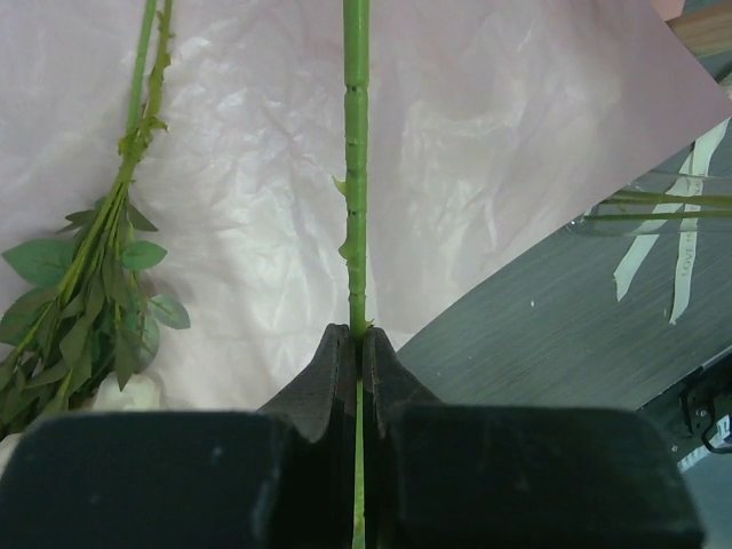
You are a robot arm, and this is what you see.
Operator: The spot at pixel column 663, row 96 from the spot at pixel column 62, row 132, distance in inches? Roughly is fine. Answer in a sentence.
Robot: The straight-line distance between the spot at pixel column 663, row 96 and the spot at pixel column 62, row 132 is 15 inches.
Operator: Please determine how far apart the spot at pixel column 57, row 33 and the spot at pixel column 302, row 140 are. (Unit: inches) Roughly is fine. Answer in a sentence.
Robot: Going straight from the spot at pixel column 57, row 33 to the spot at pixel column 302, row 140 covers 6 inches.
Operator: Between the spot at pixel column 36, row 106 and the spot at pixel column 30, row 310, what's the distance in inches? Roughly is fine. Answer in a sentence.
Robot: The real-world distance between the spot at pixel column 36, row 106 and the spot at pixel column 30, row 310 is approximately 5 inches.
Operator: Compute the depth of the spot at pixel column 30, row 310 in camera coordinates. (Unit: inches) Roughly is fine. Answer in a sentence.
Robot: The distance from the camera to the spot at pixel column 30, row 310 is 10 inches.
